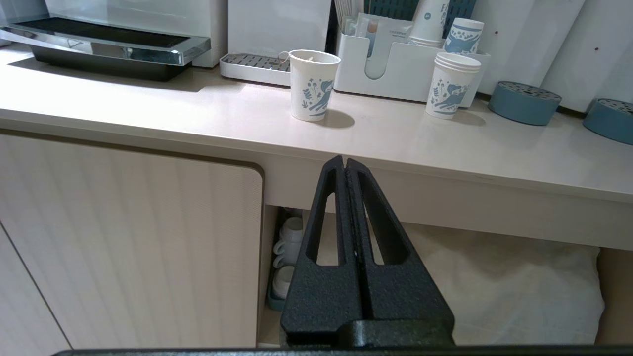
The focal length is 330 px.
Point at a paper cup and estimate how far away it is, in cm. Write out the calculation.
Location: (429, 18)
Edges: (414, 15), (445, 22)
Span in pixels = sqrt((445 - 414)**2 + (22 - 15)**2) = 32 px
Real span ~ 6.0 cm
Depth = focal length * real span / span in pixels = 330 * 6.0 / 32 = 61.9 cm
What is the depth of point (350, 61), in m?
0.59
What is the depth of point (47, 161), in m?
0.44
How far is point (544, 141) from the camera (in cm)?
56.7
